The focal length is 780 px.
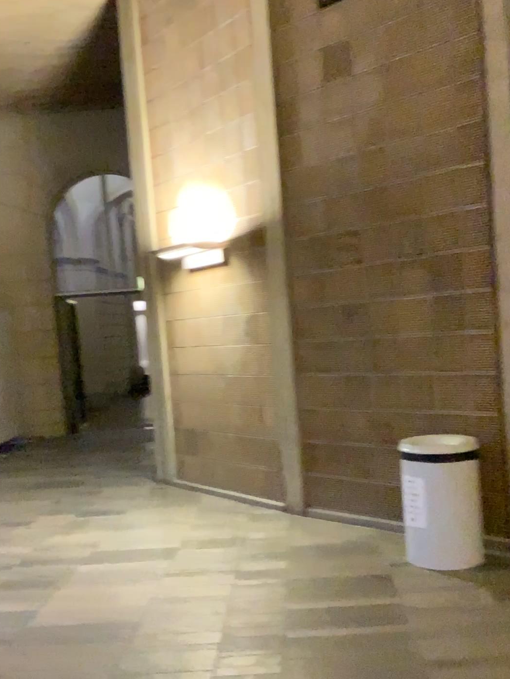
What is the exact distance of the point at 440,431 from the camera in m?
4.89

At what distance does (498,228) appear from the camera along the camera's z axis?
4547 mm

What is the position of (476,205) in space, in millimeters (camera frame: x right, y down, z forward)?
(1339, -807, 4672)

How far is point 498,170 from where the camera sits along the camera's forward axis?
4.53m

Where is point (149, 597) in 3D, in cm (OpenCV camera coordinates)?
(-58, 141, 421)

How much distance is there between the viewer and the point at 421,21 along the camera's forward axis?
4.89 metres

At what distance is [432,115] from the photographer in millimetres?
4838

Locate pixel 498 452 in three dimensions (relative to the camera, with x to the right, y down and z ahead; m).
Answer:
(1.48, 0.69, 4.67)

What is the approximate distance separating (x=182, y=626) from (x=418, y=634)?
1147mm

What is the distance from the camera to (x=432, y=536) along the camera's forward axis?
4.43m

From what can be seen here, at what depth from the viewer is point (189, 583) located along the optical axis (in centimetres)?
442

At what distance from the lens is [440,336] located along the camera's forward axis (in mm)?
4878

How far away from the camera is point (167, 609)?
13.3 feet
